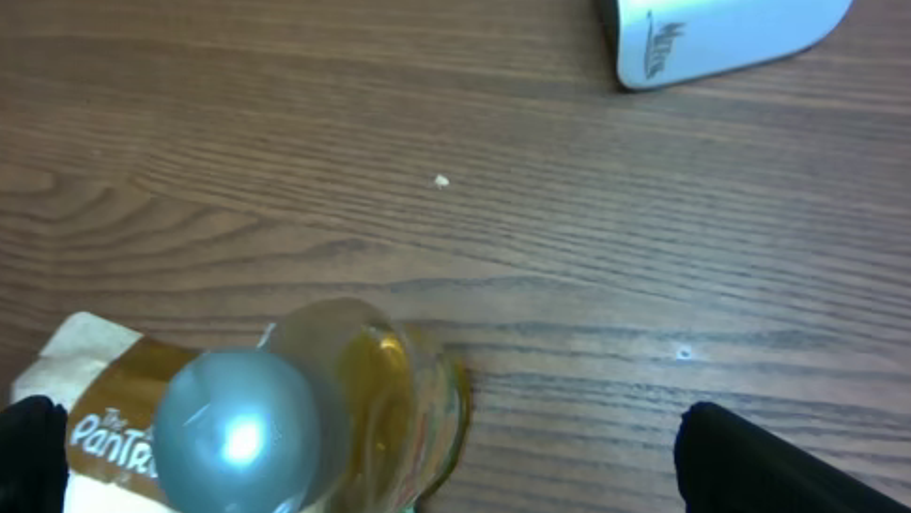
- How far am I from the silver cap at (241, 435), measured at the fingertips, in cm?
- approx. 2.2 cm
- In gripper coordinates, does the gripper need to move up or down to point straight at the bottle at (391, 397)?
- down
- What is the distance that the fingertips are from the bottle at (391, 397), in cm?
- approx. 4.6 cm
